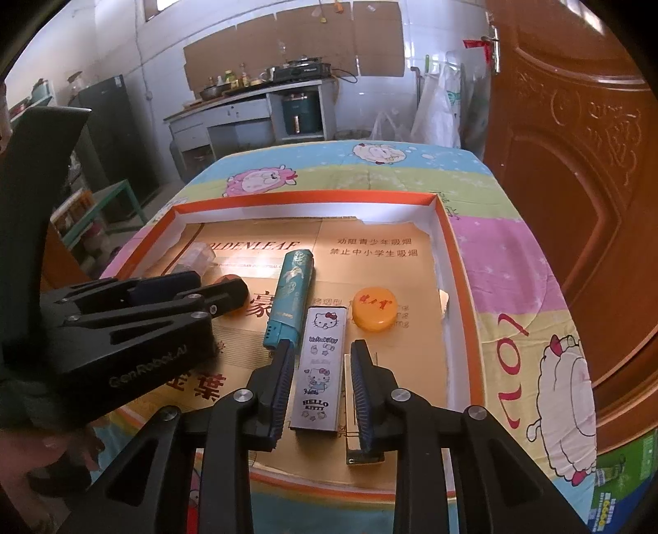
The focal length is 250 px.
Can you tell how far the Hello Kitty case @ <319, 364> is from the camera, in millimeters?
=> 136 mm.
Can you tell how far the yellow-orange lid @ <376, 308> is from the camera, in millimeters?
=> 155 mm.
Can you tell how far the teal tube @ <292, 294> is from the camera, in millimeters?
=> 169 mm.
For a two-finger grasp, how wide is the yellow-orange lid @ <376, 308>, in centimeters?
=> 2.9 cm.
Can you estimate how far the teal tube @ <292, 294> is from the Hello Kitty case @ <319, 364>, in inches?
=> 2.1 in.
